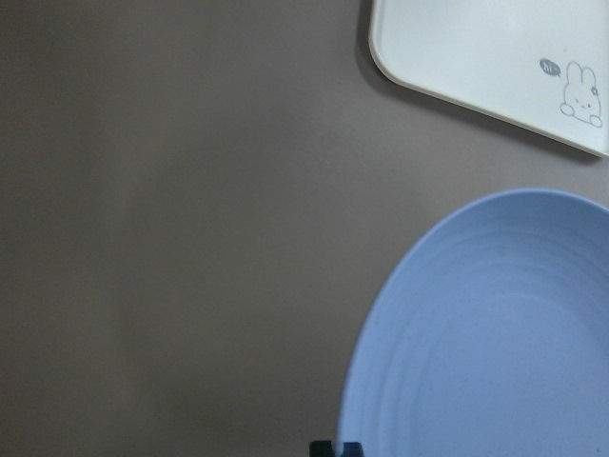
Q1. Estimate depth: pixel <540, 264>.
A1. The depth is 210 millimetres.

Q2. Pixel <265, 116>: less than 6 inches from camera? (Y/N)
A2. N

